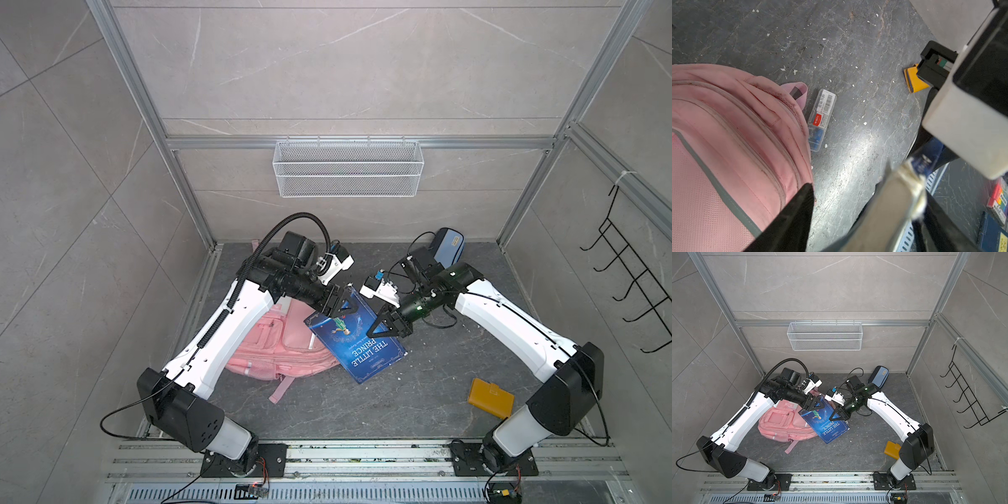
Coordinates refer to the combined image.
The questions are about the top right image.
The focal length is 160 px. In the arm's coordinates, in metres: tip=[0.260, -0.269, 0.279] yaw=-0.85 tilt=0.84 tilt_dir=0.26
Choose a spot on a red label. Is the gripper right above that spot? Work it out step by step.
Red label: at (817, 119)
Going straight down, the gripper lands at: (807, 165)
Offset right in the picture: about 0.022 m
Offset up in the picture: about 0.082 m
Picture right, in the arm's axes = (cos(yaw), sin(yaw)) = (cos(-0.85), sin(-0.85)) = (0.660, -0.751)
Picture up, in the arm's axes = (-sin(yaw), cos(yaw)) = (0.751, 0.660)
Move = offset right * picture right + offset up * picture up = 0.022 * (0.660, -0.751) + 0.082 * (0.751, 0.660) = (0.076, 0.038) m
New position = tip + move = (0.260, -0.269) + (0.076, 0.038) = (0.336, -0.231) m
Distance to move = sqrt(0.076^2 + 0.038^2) = 0.085 m
Lined up (within 0.02 m)? 0.085 >= 0.02, so no
